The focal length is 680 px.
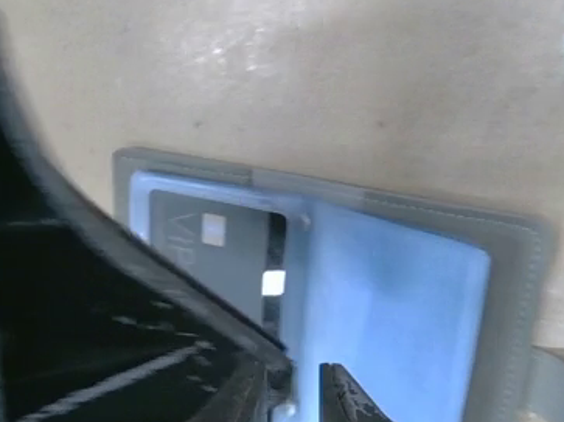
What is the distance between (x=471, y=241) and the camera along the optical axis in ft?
0.68

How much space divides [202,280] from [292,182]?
0.158 feet

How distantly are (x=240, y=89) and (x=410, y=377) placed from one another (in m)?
0.11

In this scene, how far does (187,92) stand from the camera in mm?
244

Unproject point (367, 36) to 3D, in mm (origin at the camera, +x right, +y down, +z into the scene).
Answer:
(26, -53, 210)

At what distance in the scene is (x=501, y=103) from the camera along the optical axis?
0.644 feet

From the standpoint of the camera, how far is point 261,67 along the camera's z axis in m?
0.23

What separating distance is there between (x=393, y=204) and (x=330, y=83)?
0.04m

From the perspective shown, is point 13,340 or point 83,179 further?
point 83,179

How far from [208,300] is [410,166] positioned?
0.09 m

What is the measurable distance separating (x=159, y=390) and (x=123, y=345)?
0.054 feet

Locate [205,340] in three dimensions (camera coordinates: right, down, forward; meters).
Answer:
(-0.018, 0.031, 0.159)

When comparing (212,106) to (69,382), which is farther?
(212,106)

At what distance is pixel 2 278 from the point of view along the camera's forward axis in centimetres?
12.5

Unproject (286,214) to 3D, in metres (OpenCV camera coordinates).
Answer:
(0.002, 0.002, 0.224)

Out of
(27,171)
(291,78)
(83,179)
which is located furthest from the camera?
(83,179)

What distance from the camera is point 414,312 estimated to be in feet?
0.67

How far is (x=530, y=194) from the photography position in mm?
198

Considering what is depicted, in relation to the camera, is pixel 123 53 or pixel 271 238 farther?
pixel 123 53

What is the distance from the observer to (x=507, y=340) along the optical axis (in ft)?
0.69

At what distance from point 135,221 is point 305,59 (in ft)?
0.28

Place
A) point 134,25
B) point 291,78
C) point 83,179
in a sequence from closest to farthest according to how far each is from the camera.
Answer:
1. point 291,78
2. point 134,25
3. point 83,179

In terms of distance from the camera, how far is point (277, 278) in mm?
229
